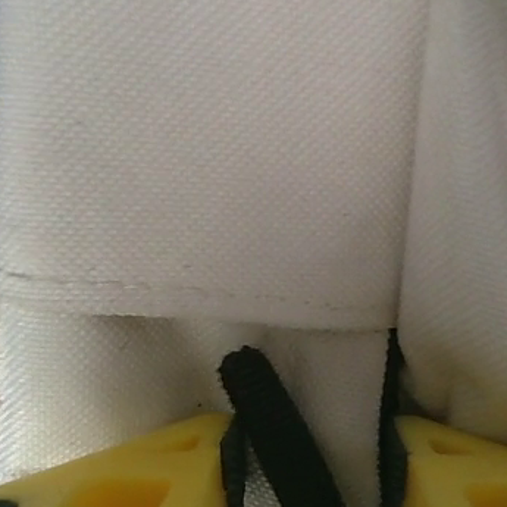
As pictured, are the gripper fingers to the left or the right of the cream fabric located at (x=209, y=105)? right
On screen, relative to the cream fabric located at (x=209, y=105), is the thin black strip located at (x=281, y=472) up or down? down
